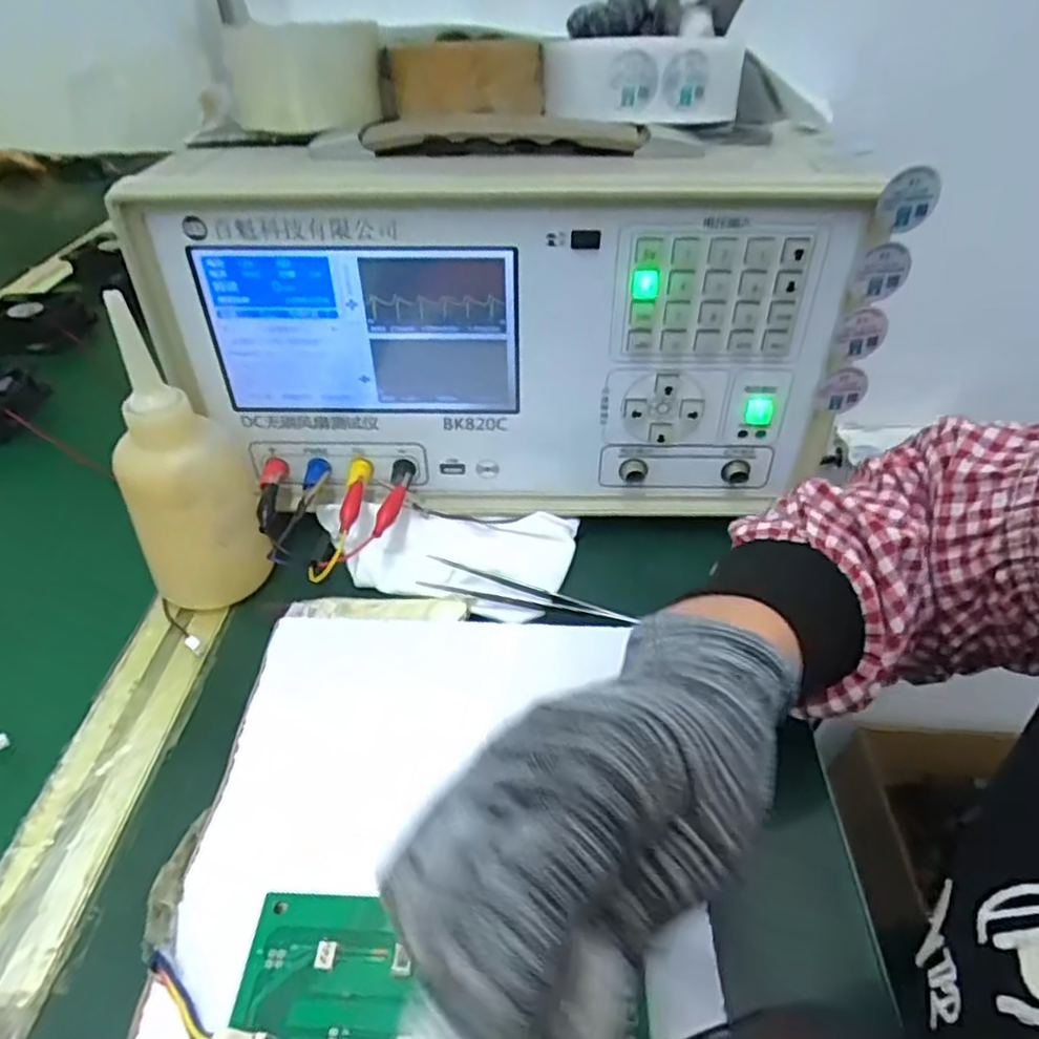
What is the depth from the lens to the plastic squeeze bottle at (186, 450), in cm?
36.0
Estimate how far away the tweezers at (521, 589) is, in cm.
38.0
